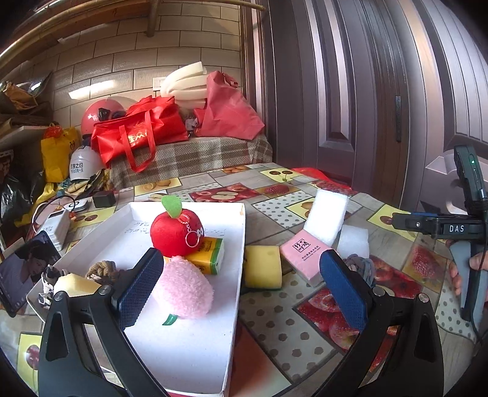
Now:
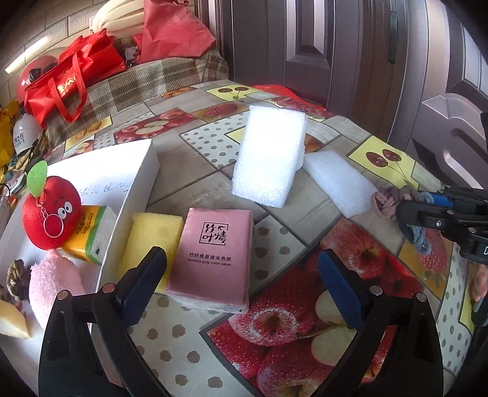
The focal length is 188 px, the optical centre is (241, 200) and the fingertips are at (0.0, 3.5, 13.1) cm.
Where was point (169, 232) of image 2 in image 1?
[275, 253]
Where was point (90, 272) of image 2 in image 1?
[208, 277]
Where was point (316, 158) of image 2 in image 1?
[346, 224]
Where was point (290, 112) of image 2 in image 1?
[335, 195]
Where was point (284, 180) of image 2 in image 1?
[332, 233]
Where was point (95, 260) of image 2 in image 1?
[214, 269]
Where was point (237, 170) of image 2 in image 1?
[305, 227]
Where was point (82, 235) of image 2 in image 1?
[205, 253]
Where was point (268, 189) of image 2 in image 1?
[323, 237]
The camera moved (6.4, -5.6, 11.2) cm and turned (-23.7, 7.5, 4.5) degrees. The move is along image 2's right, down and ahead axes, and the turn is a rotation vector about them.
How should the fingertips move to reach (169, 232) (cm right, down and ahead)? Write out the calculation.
In image 1: (275, 253)
Lens distortion: too large to triangulate
Depth by eye ~ 12.5 cm
Right of the camera ~ -5.1 cm
Down from the camera ~ 2.3 cm
From the fingertips = (right, down, depth) - fingertips = (-5.1, 2.3, 12.5) - (0.0, 3.5, 13.1) = (-5.1, -1.2, -0.6) cm
Between the fingers? no
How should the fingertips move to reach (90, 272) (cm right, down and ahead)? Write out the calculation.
In image 1: (208, 277)
Lens distortion: too large to triangulate
Depth by eye ~ 11.8 cm
Right of the camera ~ -13.5 cm
Down from the camera ~ 6.5 cm
From the fingertips = (right, down, depth) - fingertips = (-13.5, 6.5, 11.8) - (0.0, 3.5, 13.1) = (-13.5, 3.0, -1.3) cm
Between the fingers? no
